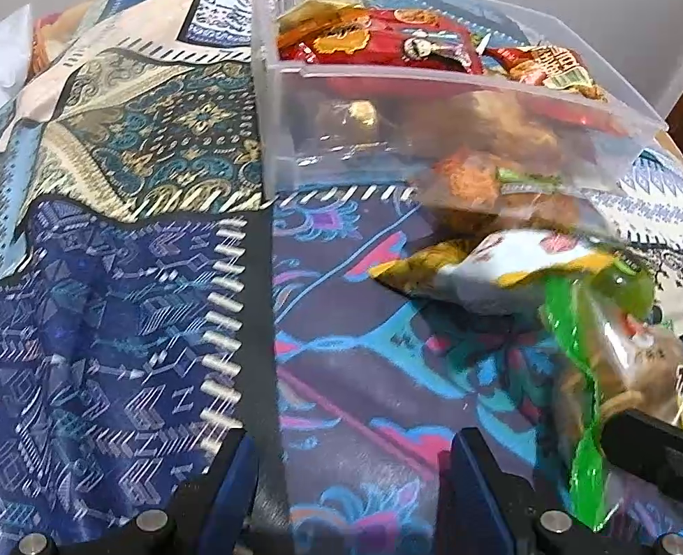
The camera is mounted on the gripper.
**what depth is the patchwork cloth at x=90, y=324 at
A) 74 millimetres
B) 146 millimetres**
B) 146 millimetres

**How far away does pixel x=129, y=318 sit from the point where this was shot?
A) 157 millimetres
B) 86 millimetres**
A) 157 millimetres

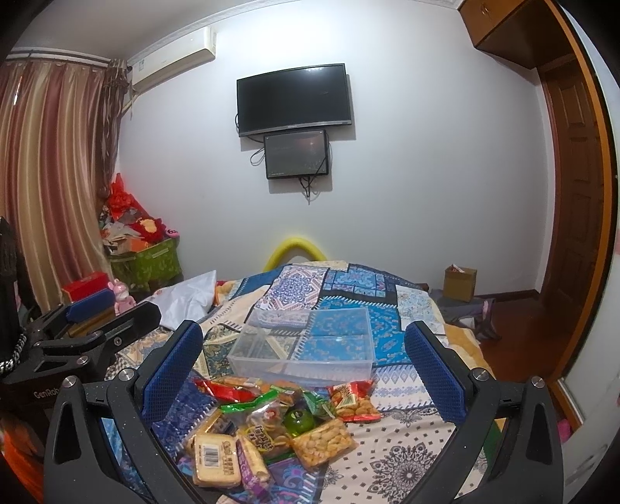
**what depth is the cardboard box at x=459, y=283 at
A) 1195 millimetres
B) 1751 millimetres**
A) 1195 millimetres

**How far away does pixel x=412, y=285 sit from the point where this was shot?
A) 355 millimetres
B) 764 millimetres
C) 165 millimetres**
B) 764 millimetres

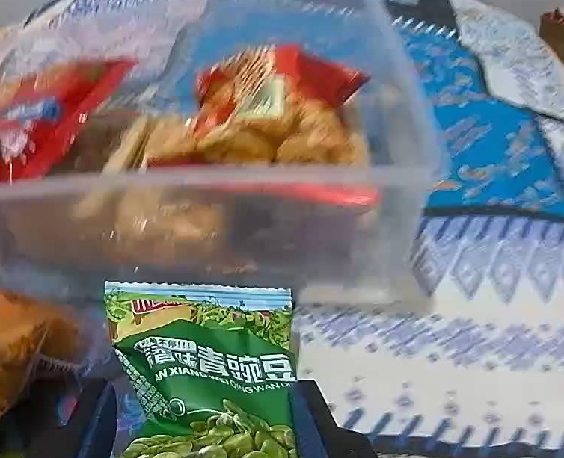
**what depth is the green pea packet at x=212, y=384 at
A) 940 millimetres
B) 237 millimetres
C) 472 millimetres
D) 119 millimetres**
D) 119 millimetres

**How far away does pixel x=169, y=207 sit from the point where this was shot?
A) 67 millimetres
B) 33 millimetres
C) 287 millimetres
D) 139 millimetres**
D) 139 millimetres

